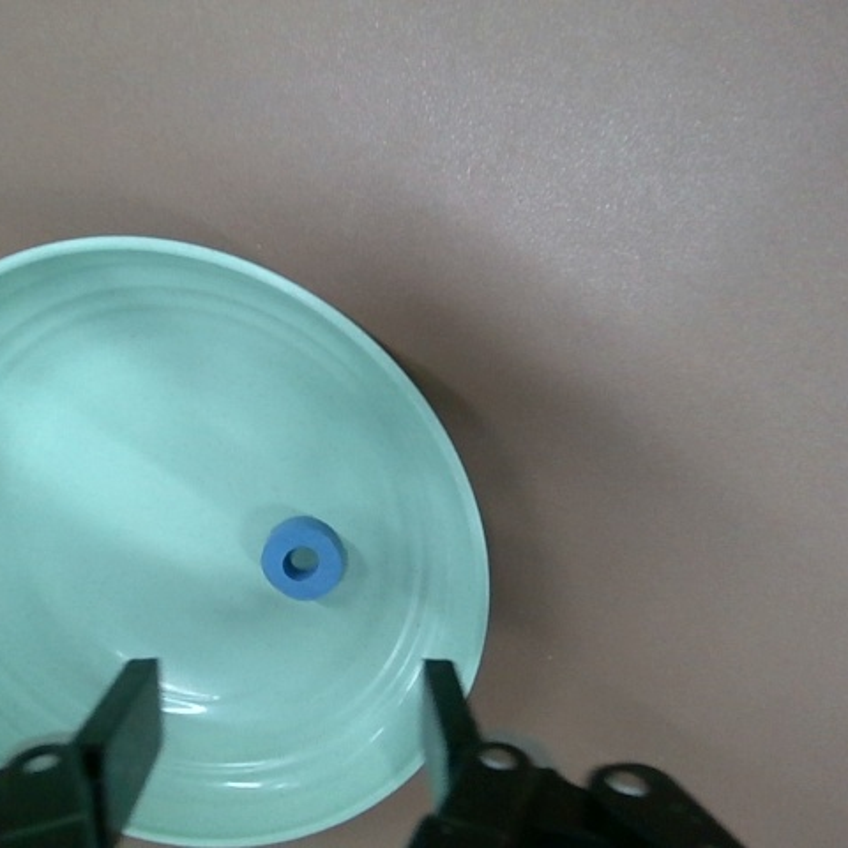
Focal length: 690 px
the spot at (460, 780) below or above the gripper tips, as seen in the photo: below
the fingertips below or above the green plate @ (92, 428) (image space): below
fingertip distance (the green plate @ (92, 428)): 10.6 centimetres
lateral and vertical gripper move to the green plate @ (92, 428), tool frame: 6.6 centimetres to the left, 5.8 centimetres up
